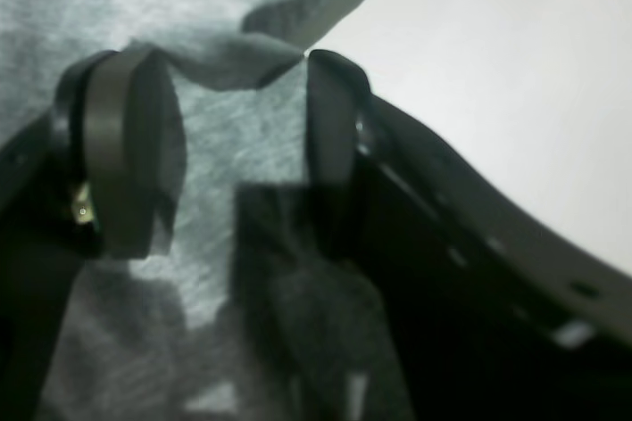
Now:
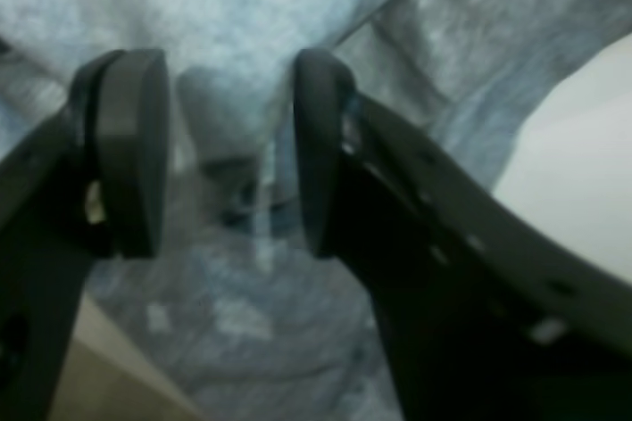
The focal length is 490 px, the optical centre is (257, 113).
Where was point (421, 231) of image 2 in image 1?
on the gripper
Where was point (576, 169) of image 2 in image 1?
out of view
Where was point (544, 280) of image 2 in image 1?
on the gripper
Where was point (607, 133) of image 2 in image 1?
out of view
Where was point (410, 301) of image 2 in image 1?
on the gripper
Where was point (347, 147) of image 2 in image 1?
on the gripper
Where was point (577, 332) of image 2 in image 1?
on the gripper
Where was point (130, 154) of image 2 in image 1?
on the gripper
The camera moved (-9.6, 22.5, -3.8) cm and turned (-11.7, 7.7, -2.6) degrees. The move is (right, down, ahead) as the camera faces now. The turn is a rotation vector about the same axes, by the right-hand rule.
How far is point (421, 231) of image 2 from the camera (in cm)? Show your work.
In image 1: it moves with the camera, so can't triangulate
Depth by eye ≈ 6.7 cm
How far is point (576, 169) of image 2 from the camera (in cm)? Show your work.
In image 1: out of view, so can't triangulate
Depth by eye ≈ 17.5 cm
